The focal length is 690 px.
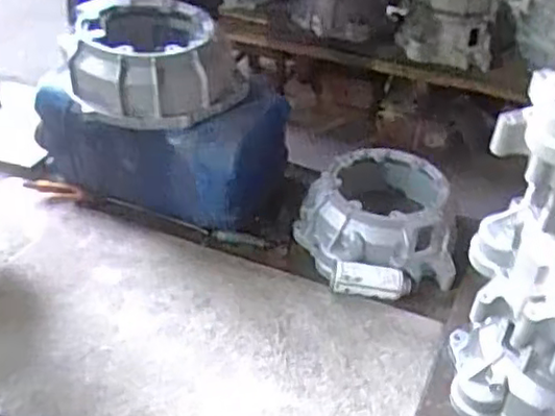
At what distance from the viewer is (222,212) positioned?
1.427 meters

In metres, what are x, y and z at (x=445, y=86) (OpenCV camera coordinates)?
(0.560, -0.403, 2.279)

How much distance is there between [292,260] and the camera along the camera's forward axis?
1.369 metres

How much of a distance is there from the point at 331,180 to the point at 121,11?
1.686 ft

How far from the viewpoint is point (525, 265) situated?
0.891 metres

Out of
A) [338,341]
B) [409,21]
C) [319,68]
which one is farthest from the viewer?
[319,68]

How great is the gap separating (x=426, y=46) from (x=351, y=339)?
1344 mm

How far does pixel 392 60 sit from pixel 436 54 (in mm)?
145

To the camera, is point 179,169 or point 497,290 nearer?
point 497,290

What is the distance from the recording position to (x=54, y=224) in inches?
55.98

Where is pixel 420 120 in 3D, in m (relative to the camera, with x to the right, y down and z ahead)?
(0.507, -0.307, 2.418)

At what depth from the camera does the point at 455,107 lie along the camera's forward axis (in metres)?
2.330

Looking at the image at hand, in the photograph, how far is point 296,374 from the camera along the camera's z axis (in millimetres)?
1127

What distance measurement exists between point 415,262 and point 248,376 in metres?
0.399

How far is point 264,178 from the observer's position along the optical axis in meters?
1.465

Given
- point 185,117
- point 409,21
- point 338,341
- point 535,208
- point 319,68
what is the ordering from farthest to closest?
point 319,68 > point 409,21 > point 185,117 > point 338,341 > point 535,208

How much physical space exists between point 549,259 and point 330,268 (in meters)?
0.534

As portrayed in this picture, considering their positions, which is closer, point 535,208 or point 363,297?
point 535,208

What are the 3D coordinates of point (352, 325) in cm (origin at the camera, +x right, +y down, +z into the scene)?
(13.5, 21.4, 122.3)

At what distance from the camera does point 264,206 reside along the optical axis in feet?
4.862

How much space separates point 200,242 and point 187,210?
2.91 inches

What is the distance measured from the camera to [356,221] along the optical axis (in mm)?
1312
